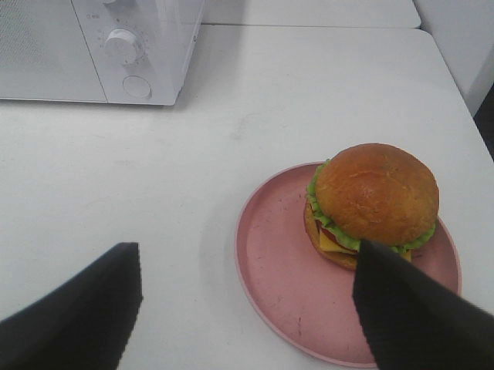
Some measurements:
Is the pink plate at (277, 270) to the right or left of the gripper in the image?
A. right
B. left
A.
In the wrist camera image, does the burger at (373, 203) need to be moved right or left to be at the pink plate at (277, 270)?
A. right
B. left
B.
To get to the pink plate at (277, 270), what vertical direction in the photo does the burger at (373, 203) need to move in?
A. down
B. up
A.
